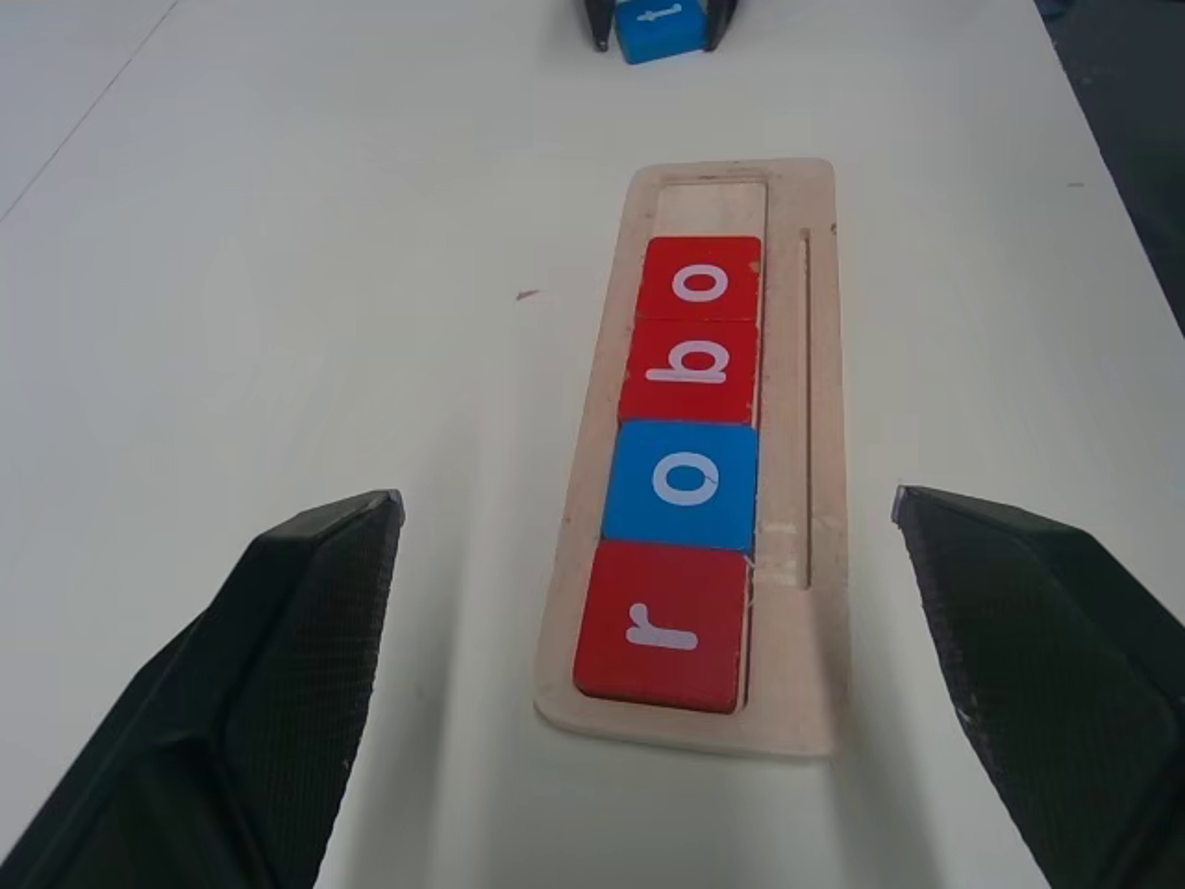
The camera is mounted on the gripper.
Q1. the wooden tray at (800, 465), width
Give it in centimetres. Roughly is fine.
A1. 5 centimetres.

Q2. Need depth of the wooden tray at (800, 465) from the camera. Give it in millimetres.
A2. 147 millimetres.

